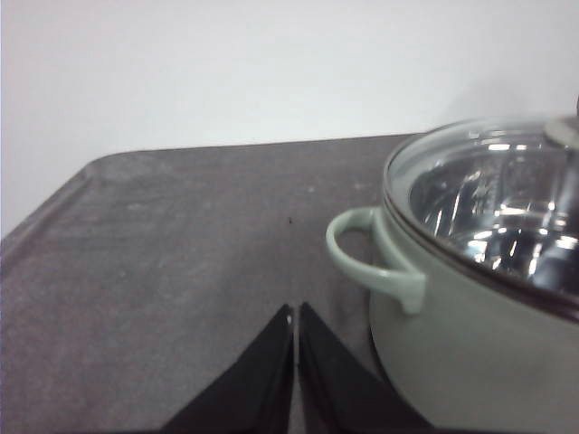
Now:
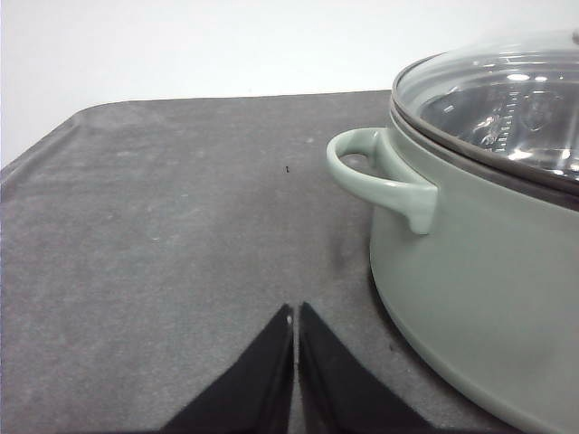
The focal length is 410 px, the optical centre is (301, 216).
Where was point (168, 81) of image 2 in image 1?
[176, 132]
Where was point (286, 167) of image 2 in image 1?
[289, 218]
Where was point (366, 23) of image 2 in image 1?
[362, 75]
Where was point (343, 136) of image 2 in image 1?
[341, 219]
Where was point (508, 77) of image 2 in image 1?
[490, 147]
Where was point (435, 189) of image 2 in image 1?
[423, 277]
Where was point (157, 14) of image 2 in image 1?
[166, 71]
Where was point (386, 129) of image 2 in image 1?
[380, 210]
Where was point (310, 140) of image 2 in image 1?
[312, 190]
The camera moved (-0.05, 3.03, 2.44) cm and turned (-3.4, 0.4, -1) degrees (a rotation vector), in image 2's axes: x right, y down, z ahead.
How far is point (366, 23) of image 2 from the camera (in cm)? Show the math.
In image 1: (362, 75)
Lens distortion: small
Corrected for the turn = (362, 75) rotated by (3.4, -0.4, 1) degrees = (363, 48)
Parallax in y = 48 - 23 = 25 px
Pixels from centre = 48 - 216 = -168 px
Depth = (focal length × move down - pixels from centre × move ahead) / parallax = (410 × 3.03 - (-168) × 2.44) / 25 = (1242.3 - (-409.92)) / 25 = 1652.22 / 25 = 66.1 cm
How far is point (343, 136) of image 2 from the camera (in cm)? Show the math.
In image 1: (341, 219)
Lens distortion: small
Corrected for the turn = (341, 219) rotated by (3.4, -0.4, 1) degrees = (338, 195)
Parallax in y = 195 - 136 = 59 px
Pixels from centre = 195 - 216 = -21 px
Depth = (focal length × move down - pixels from centre × move ahead) / parallax = (410 × 3.03 - (-21) × 2.44) / 59 = (1242.3 - (-51.24)) / 59 = 1293.54 / 59 = 21.9 cm
